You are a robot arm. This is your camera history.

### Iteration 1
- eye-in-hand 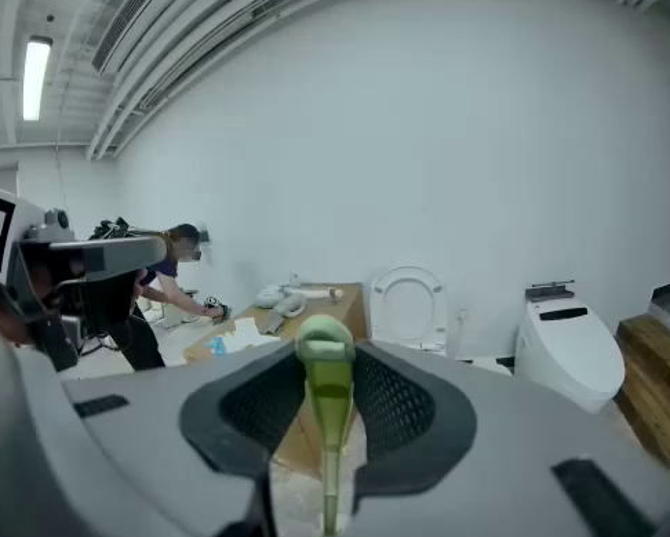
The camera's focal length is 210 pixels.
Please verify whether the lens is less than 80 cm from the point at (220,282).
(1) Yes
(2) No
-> (2)
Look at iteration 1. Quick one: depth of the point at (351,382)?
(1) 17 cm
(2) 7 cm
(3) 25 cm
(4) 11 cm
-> (4)
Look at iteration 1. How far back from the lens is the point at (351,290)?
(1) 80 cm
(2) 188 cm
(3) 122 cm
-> (3)

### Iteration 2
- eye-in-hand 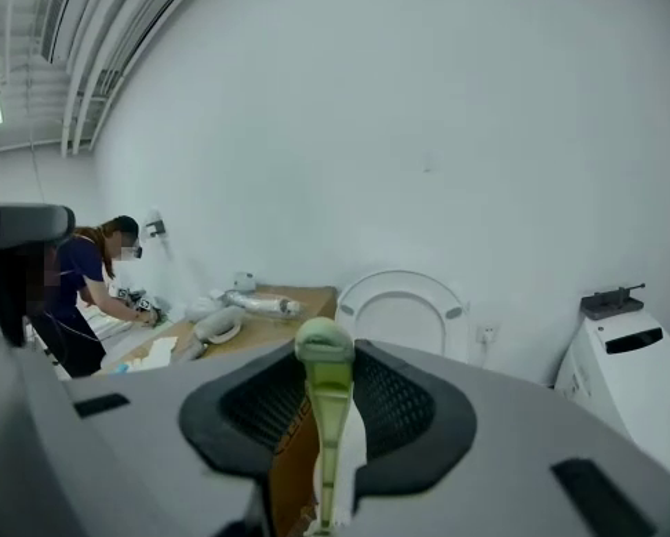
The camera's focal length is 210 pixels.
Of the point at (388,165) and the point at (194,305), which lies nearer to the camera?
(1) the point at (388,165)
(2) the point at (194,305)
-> (1)
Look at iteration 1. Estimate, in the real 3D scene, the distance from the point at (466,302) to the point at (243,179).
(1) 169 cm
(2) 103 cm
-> (1)
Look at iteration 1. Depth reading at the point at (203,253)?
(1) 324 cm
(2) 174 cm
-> (2)
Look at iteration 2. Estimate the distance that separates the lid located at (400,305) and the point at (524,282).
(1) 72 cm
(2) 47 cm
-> (2)
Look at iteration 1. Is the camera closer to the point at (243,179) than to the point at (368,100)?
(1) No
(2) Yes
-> (1)
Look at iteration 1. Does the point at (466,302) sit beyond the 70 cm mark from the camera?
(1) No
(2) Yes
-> (2)
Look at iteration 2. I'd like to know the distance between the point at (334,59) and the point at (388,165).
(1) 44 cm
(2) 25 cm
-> (1)
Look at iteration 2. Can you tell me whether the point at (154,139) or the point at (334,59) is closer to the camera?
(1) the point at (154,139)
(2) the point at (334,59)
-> (2)
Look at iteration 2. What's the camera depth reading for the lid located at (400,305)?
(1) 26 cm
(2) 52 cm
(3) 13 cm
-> (2)
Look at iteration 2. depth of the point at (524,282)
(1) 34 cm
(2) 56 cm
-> (2)
